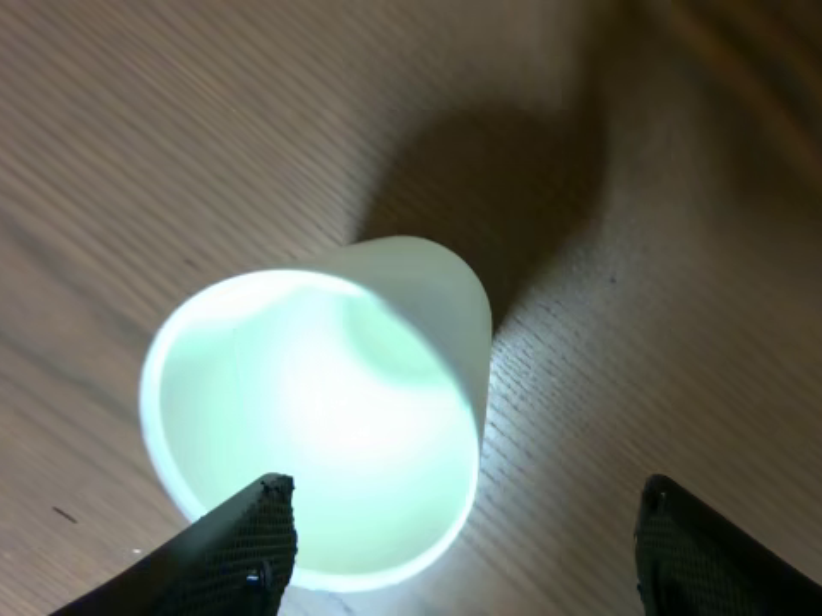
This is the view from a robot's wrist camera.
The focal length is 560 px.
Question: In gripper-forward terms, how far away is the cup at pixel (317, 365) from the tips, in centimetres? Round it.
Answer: 8 cm

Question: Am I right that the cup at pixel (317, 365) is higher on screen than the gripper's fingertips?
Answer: yes

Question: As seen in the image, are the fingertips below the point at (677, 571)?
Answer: no

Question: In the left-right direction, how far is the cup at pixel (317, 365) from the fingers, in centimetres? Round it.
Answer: 4 cm left

